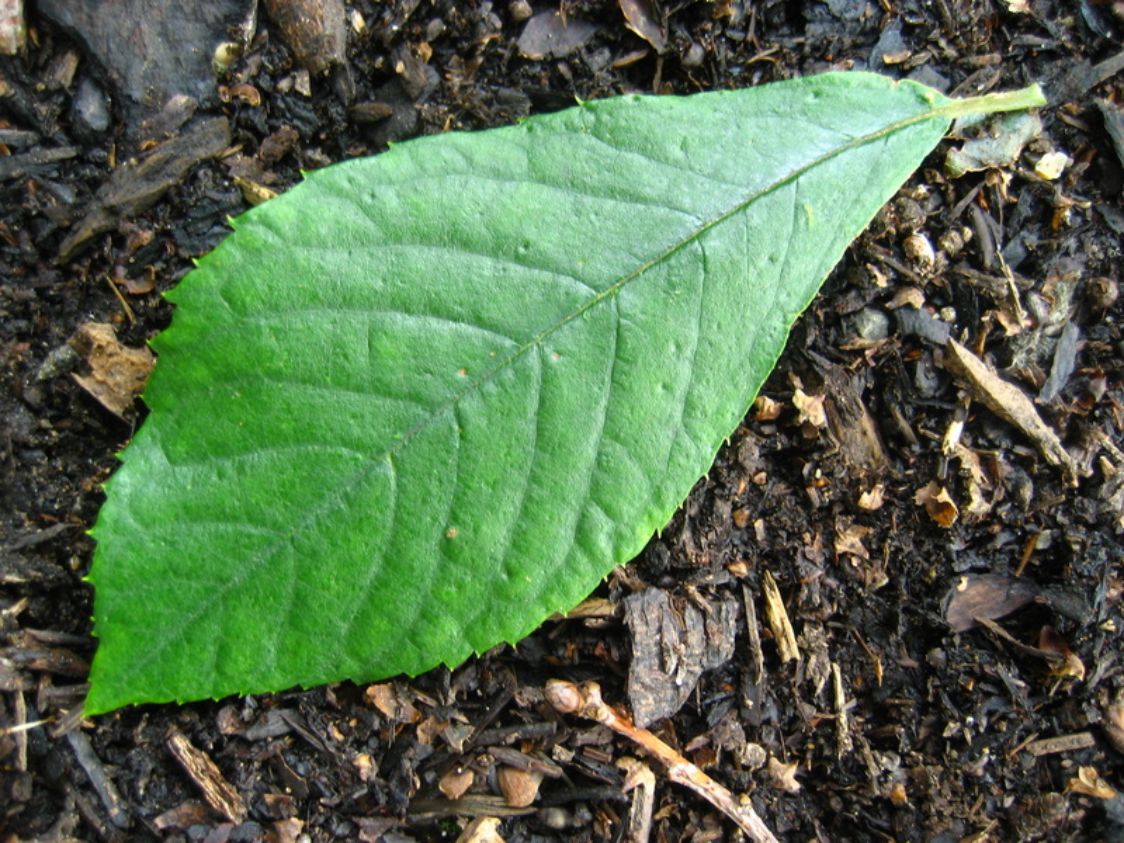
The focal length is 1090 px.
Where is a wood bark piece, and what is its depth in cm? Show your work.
Position in the image: (148, 180)
Opposite edges: (59, 247), (226, 121)
Size in the image = sqrt((226 - 59)^2 + (247 - 121)^2) = 209 px
Actual size ≈ 3.1 cm
Depth = focal length * actual size / size in the image = 1090 * 3.1 / 209 = 16.2 cm
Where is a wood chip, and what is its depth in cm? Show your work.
Position in the image: (1008, 405)
Opposite edges: (946, 346), (1079, 472)
Size in the image = sqrt((1079 - 946)^2 + (472 - 346)^2) = 183 px
Actual size ≈ 2.9 cm
Depth = focal length * actual size / size in the image = 1090 * 2.9 / 183 = 17.3 cm
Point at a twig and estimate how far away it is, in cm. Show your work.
Position in the image: (207, 777)
Opposite edges: (169, 729), (243, 821)
Size in the image = sqrt((243 - 169)^2 + (821 - 729)^2) = 118 px
Actual size ≈ 1.6 cm
Depth = focal length * actual size / size in the image = 1090 * 1.6 / 118 = 14.8 cm
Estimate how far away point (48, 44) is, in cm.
15.8
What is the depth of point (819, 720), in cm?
16.5
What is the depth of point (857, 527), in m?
0.169
